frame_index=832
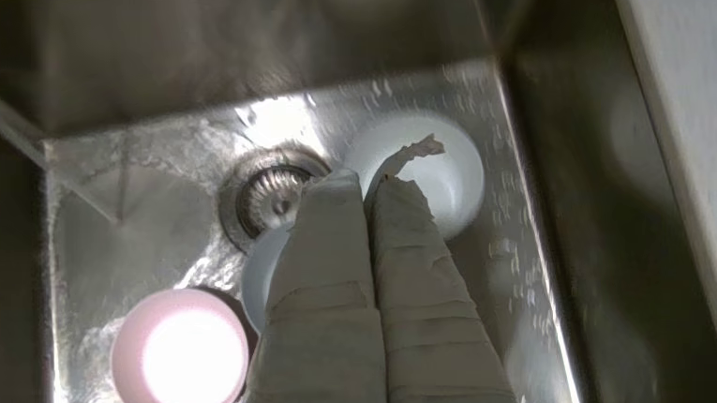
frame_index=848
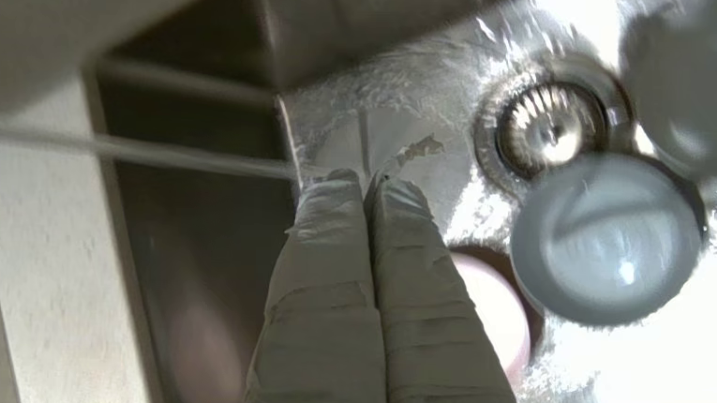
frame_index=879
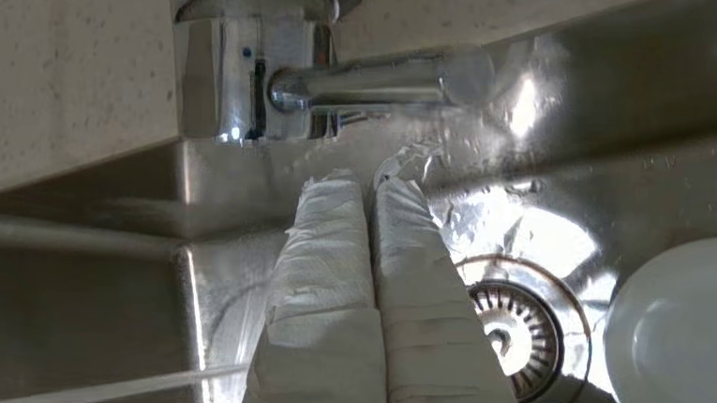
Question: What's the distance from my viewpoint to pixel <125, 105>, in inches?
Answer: 10.1 in

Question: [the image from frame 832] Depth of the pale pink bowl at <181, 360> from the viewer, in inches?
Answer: 21.2 in

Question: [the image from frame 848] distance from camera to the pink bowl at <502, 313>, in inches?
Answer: 19.6 in

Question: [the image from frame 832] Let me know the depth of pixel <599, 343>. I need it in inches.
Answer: 19.5 in

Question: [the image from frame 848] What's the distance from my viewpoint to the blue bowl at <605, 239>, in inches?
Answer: 18.5 in

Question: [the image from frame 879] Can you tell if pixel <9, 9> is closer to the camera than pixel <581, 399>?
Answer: yes

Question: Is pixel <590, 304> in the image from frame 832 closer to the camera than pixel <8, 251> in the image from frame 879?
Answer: no

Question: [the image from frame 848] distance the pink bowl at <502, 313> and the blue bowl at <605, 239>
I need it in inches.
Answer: 3.8 in

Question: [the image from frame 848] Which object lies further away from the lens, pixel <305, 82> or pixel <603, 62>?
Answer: pixel <305, 82>

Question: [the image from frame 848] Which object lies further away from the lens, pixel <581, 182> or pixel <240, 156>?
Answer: pixel <240, 156>

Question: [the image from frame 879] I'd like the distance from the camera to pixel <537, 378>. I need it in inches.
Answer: 15.5 in

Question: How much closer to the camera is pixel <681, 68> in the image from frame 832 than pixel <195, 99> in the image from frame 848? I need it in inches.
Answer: 5.3 in

